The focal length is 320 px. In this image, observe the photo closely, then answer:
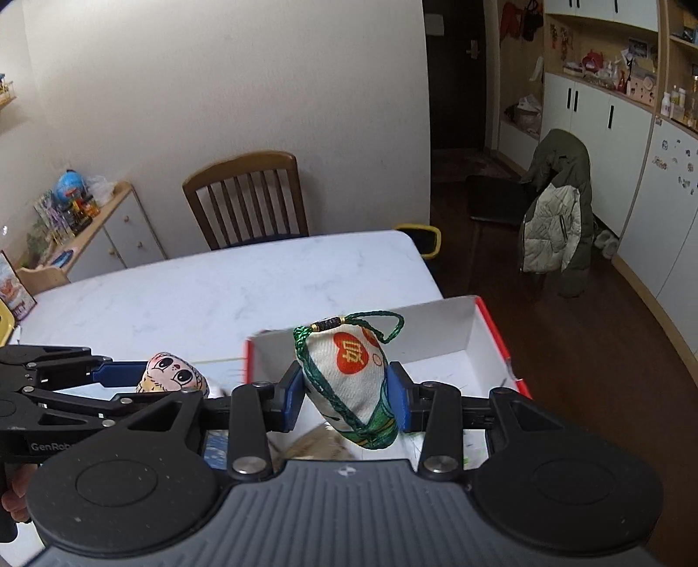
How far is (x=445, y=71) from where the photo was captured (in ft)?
7.453

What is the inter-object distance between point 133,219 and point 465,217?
6.287 ft

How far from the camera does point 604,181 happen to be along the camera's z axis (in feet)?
4.668

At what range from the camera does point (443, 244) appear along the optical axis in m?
1.845

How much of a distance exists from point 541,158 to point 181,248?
1751 mm

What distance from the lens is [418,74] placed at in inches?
40.45

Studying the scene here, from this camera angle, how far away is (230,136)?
1.115 m

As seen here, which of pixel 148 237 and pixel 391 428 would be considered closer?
pixel 391 428

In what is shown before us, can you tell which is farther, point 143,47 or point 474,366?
point 143,47

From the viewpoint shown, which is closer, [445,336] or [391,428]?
[391,428]

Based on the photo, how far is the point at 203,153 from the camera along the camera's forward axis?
114.0 cm

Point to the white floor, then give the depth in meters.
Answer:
(449, 367), 0.425 meters

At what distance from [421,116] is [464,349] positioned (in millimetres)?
1067

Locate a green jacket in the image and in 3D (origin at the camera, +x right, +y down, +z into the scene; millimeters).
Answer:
(559, 210), at (808, -306, 1020)

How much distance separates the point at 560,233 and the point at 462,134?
207.7 centimetres

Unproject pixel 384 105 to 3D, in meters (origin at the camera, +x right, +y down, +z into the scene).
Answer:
(0.151, -0.716, 1.110)

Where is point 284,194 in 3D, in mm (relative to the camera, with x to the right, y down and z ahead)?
(-242, -382, 1241)

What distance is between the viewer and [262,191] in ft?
4.034

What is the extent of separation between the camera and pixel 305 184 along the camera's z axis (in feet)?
4.286

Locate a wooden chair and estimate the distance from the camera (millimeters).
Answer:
(249, 196), 1238 millimeters
